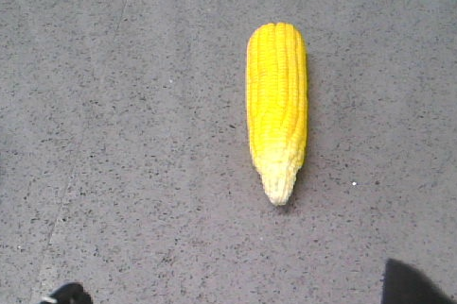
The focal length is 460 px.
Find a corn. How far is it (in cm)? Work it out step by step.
Location: (276, 102)
Edges: (246, 114), (307, 114)
Apparent size = 307 - 246 = 61 px
Actual size ~ 4.7 cm
Depth = focal length * actual size / apparent size = 460 * 4.7 / 61 = 35.4 cm
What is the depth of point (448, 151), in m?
0.375
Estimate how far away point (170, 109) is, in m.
0.406
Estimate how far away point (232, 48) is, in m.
0.458
